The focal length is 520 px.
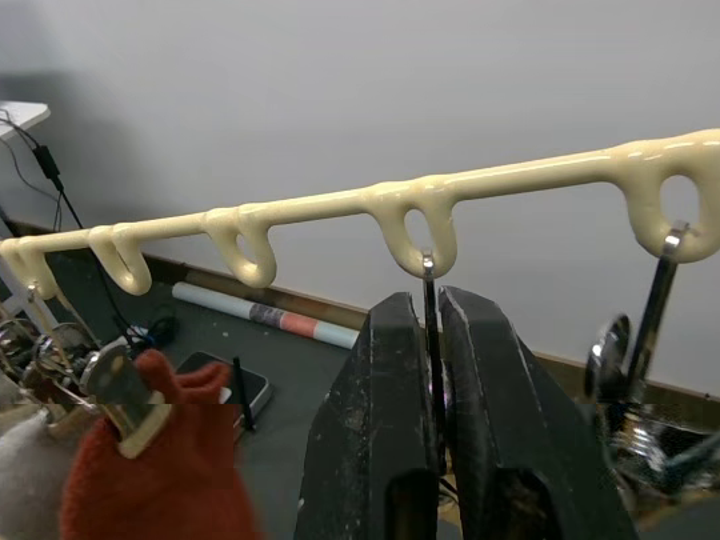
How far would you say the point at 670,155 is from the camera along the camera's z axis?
0.08 metres

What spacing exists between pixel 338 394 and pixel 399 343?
1.2cm

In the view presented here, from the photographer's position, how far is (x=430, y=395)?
70 mm

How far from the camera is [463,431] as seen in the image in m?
0.07

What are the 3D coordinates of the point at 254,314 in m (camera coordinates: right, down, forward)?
(-0.243, 0.101, 1.214)

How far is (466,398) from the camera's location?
0.240 feet

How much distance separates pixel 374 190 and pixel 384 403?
0.05 metres

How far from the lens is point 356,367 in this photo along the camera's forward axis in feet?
0.25

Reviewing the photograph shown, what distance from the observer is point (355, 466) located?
62mm

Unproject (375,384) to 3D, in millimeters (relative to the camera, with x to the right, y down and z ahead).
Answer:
(2, 16, 71)

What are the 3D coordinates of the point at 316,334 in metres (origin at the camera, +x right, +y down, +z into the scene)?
(-0.094, 0.140, 1.154)

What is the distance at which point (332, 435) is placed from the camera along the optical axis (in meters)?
0.07

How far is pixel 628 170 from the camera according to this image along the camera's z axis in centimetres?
8.6

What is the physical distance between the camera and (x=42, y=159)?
943mm
